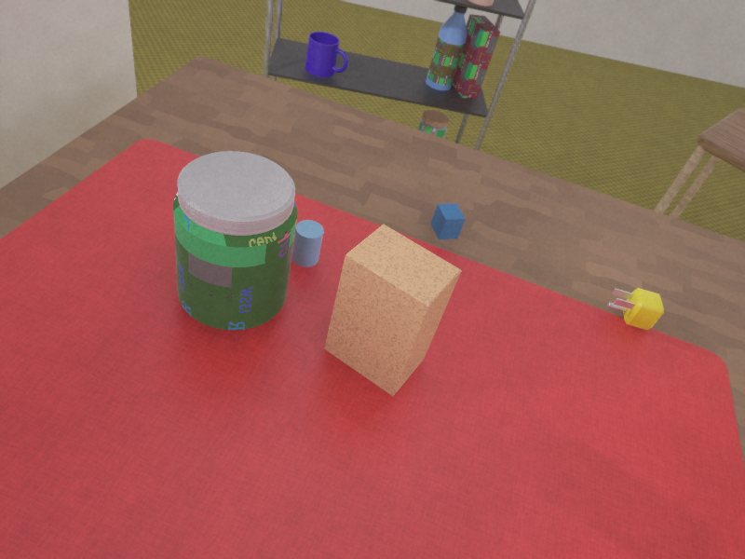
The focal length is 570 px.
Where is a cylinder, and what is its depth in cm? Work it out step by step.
Location: (307, 243)
Endpoints: (303, 265), (311, 220)
Apparent span = √((311 − 303)² + (265 − 220)²) = 46 px
Physical span ≈ 3.8 cm
Distance from the camera = focal length × physical span / apparent span = 570 × 3.8 / 46 = 47.1 cm
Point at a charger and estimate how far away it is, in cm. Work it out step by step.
Location: (639, 307)
Endpoints: (615, 301), (662, 314)
Apparent span = √((662 − 615)² + (314 − 301)²) = 49 px
Physical span ≈ 4.0 cm
Distance from the camera = focal length × physical span / apparent span = 570 × 4.0 / 49 = 46.5 cm
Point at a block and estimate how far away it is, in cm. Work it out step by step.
Location: (447, 221)
Endpoints: (447, 204), (447, 238)
Apparent span = 238 − 204 = 34 px
Physical span ≈ 3.2 cm
Distance from the camera = focal length × physical span / apparent span = 570 × 3.2 / 34 = 53.6 cm
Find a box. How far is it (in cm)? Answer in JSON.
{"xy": [388, 306], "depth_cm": 35.8}
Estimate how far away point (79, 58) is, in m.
0.656
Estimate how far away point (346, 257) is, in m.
0.356
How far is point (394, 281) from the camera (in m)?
0.346
